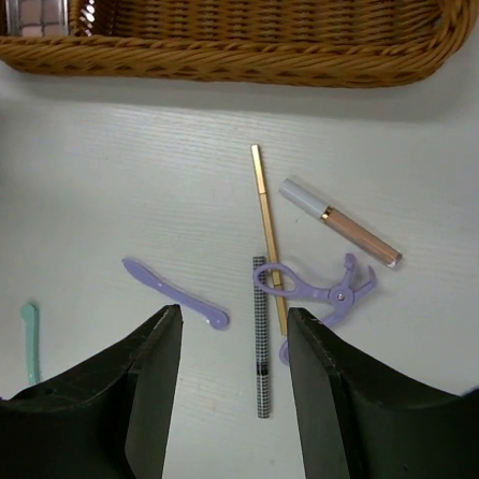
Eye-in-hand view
Is the palette inside the sphere of radius 20 inches centered on the gripper fingertips? Write 1 for yes and 0 for no.
Answer: 1
Relative to the palette, tell me if the lip gloss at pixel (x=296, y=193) is right or left in the image.
Answer: Right
For the palette to reach the lip gloss, which vertical direction in the image does it need to move?
Answer: Down
Along the gripper's pointing axis, does a displacement of 3 inches bring the fingertips beyond the plane level with the lip gloss? Write 1 for yes and 0 for no.
Answer: 0
